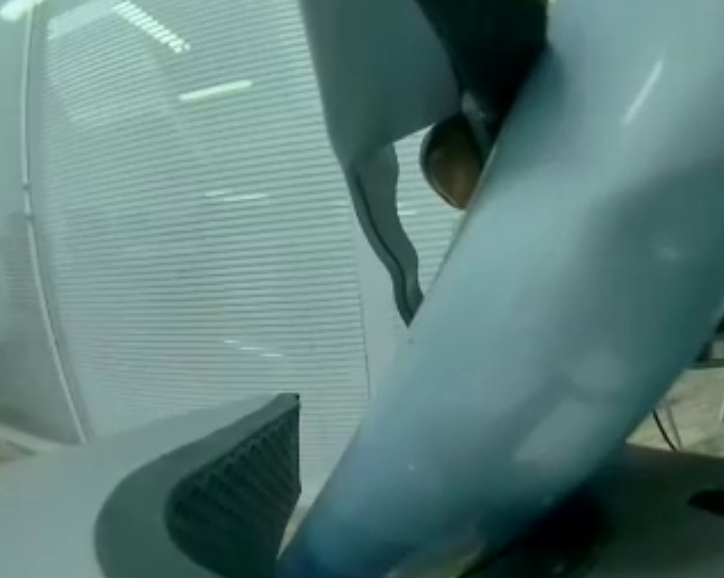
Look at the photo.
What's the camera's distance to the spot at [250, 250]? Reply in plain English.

From where the picture was taken, the spot at [250, 250] is about 983mm away.

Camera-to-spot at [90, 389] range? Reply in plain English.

The spot at [90, 389] is at a depth of 1189mm.

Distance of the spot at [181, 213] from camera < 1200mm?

yep

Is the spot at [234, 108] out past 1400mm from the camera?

nope

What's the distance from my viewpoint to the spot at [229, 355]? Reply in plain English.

Measured from the camera, the spot at [229, 355] is 1080mm away.

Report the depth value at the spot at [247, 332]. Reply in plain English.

In this image, the depth of the spot at [247, 332] is roughly 1053mm.

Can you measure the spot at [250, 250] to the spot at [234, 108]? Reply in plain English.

Straight-line distance, the spot at [250, 250] to the spot at [234, 108]: 427mm.

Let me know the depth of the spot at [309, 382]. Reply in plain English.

From where the picture was taken, the spot at [309, 382] is about 1085mm away.

